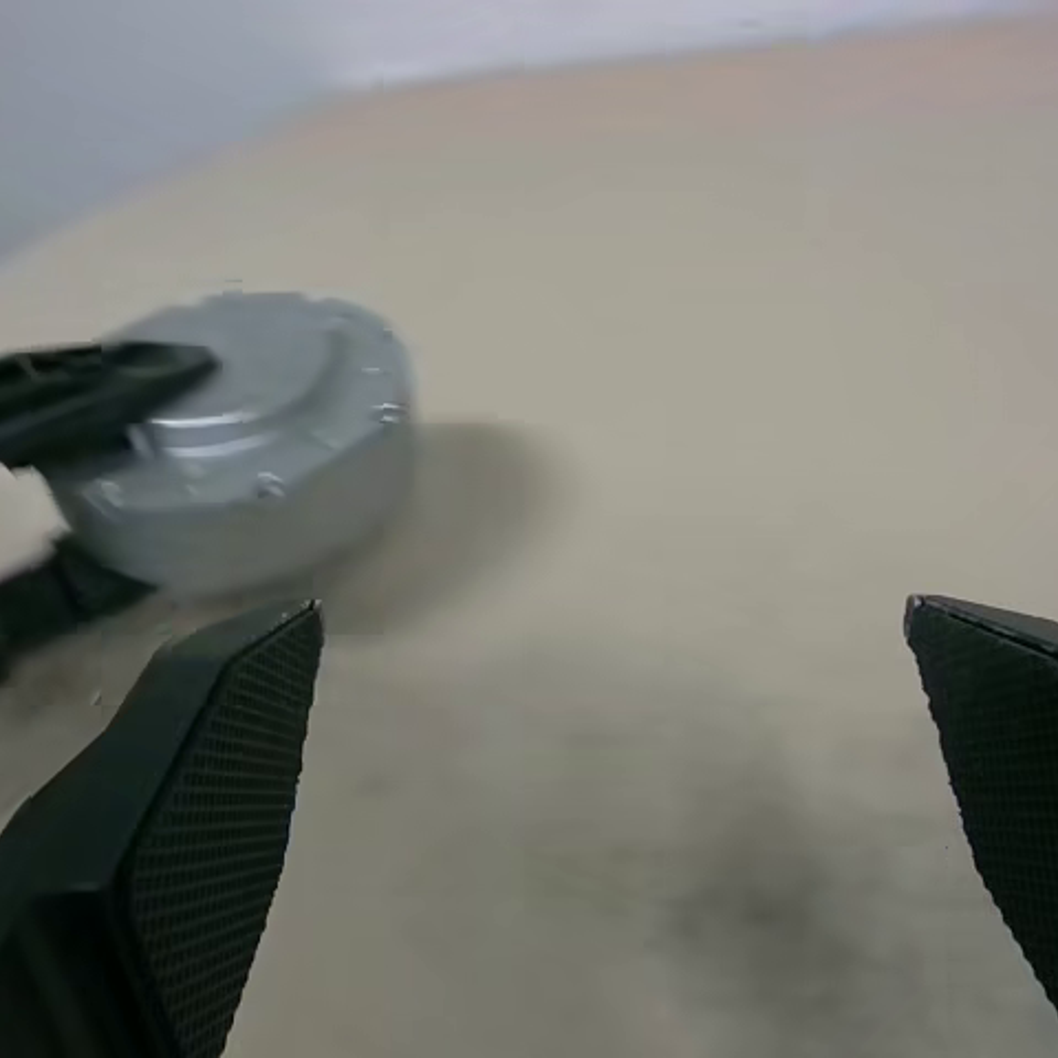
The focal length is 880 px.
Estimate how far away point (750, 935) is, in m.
0.14
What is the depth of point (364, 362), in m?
0.20
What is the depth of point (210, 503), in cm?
17.3
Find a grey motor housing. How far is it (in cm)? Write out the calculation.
Position in the image: (276, 463)
Endpoints: (51, 487), (411, 397)
Size in the image = sqrt((411 - 51)^2 + (487 - 397)^2) = 371 px
Actual size: about 7.8 cm
Depth = focal length * actual size / size in the image = 880 * 7.8 / 371 = 18.5 cm
